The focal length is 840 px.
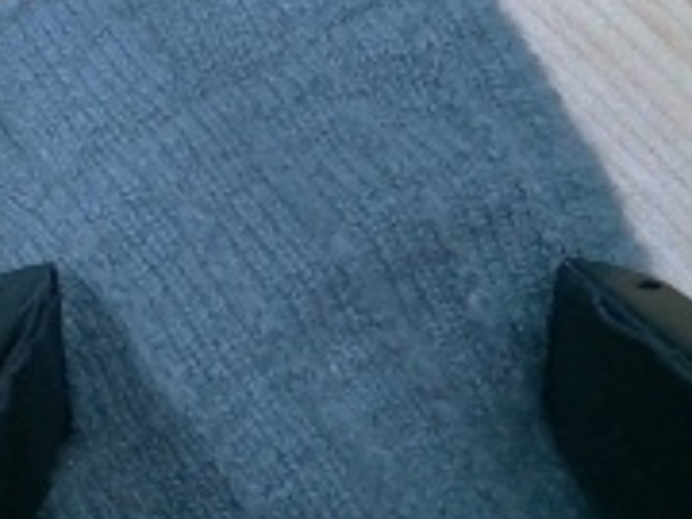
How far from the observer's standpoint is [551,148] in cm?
10.6

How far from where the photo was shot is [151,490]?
0.093m

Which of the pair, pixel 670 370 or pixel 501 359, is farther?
pixel 501 359

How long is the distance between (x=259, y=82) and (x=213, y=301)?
0.097ft

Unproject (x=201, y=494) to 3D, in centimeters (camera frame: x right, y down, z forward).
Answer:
(-1.6, 2.7, 9.3)

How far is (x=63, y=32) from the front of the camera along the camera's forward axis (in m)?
0.108

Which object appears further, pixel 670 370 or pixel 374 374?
pixel 374 374

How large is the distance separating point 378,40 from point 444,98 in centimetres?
1.2

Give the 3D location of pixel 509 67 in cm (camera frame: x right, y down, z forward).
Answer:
(2.0, -2.5, 11.1)

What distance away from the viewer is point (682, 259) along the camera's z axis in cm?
12.5

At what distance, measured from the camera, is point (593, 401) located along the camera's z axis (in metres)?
0.090

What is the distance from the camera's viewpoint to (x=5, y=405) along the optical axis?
0.220ft

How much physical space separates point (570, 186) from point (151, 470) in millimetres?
60

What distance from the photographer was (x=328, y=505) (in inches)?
3.71

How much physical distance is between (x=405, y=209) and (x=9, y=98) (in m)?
0.053

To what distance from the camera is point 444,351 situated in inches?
3.92

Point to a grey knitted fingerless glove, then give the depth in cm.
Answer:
[282,224], 9.9 cm
